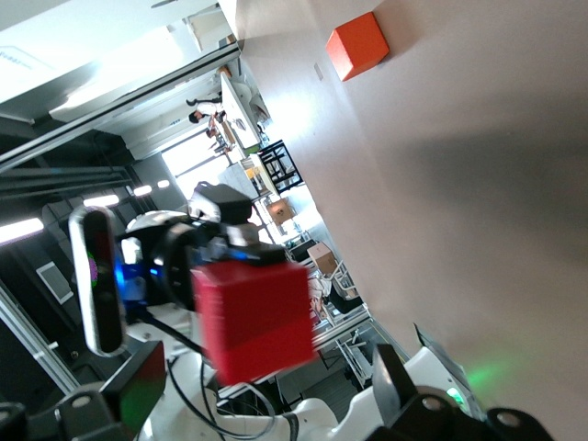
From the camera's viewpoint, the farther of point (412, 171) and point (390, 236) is point (390, 236).
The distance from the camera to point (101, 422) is 3.9 in.
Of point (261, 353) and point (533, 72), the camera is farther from point (533, 72).
